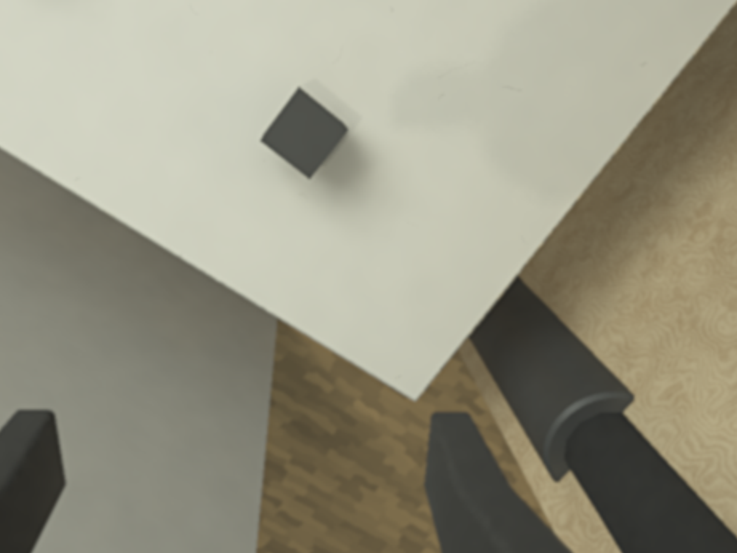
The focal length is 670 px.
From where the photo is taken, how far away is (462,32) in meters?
0.421

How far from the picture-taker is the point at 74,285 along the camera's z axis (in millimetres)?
847

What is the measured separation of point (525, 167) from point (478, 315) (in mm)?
107

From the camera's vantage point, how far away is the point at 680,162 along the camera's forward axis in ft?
2.009

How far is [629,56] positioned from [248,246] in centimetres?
27.0

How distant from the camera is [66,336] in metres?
0.739

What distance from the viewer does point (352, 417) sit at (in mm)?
1326

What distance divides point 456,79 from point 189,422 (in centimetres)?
50.5

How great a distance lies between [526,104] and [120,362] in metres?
0.551

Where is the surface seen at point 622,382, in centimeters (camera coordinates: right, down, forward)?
(18.6, 7.9, 51.2)

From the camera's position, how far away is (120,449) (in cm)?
63.6

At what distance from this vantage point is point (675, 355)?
0.483 metres

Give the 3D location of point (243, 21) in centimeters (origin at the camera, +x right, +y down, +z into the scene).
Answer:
(-7.6, -15.5, 40.6)

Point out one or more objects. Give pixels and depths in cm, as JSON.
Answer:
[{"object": "cube", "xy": [304, 133], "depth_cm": 39.4}]

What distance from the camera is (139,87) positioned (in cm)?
41.1
